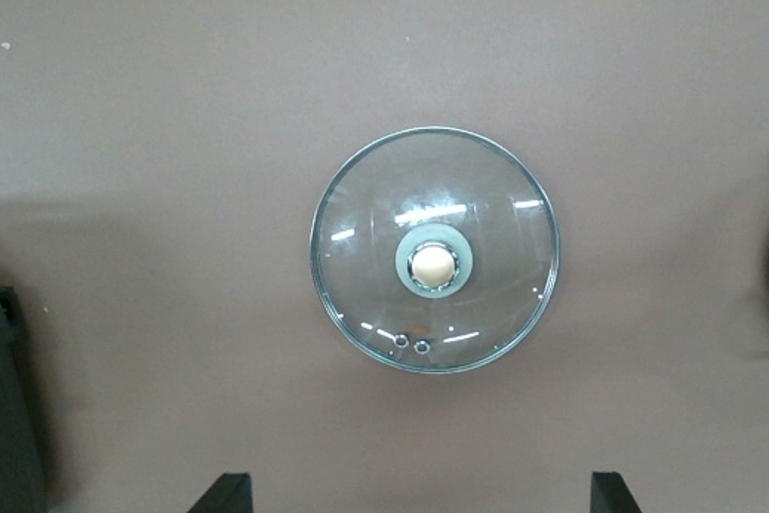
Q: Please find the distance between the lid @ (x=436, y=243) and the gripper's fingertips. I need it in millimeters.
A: It's 373 mm.
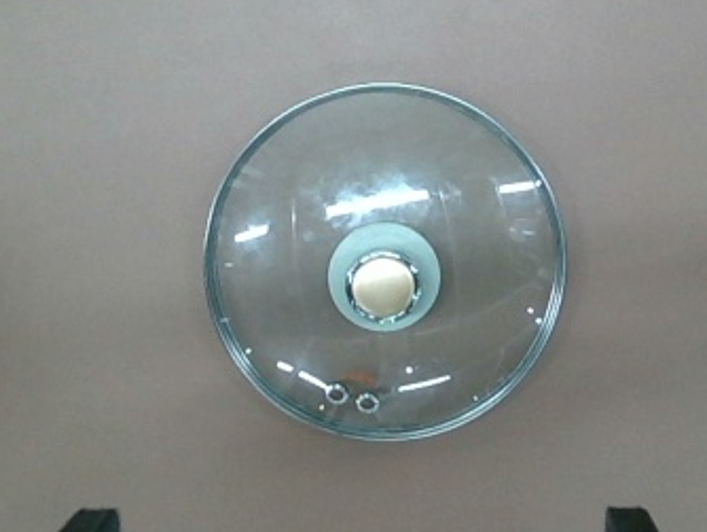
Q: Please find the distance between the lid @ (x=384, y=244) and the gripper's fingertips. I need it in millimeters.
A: It's 366 mm.
